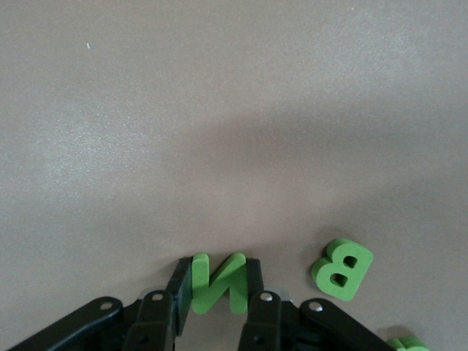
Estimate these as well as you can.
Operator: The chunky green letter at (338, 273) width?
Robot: 2.4 cm.
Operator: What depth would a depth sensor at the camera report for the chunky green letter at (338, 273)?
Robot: 16.1 cm.
